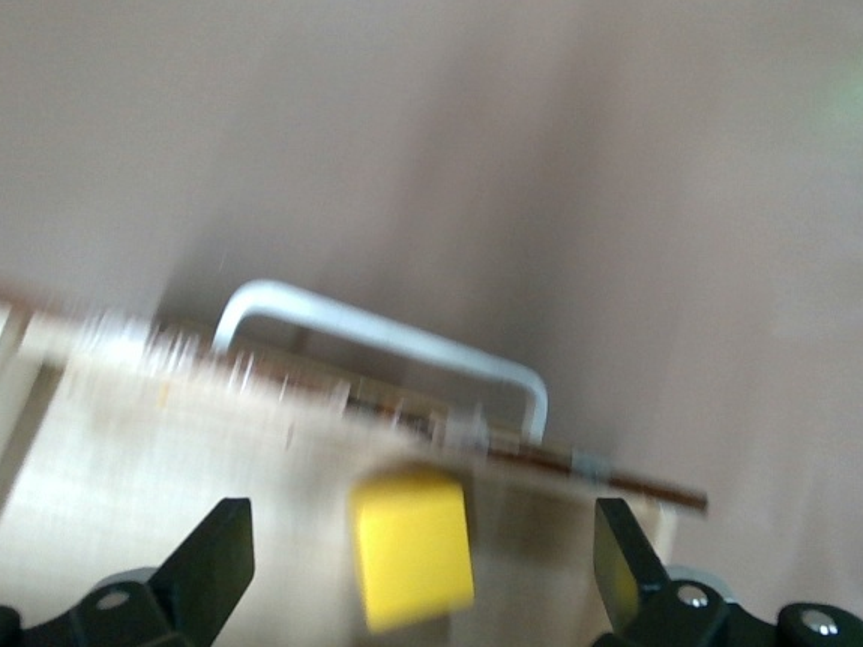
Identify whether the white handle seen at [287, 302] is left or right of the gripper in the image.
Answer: left
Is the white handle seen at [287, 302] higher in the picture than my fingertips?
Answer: yes
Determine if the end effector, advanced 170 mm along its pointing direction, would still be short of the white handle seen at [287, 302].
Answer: yes
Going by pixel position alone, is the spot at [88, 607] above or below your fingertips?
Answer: below
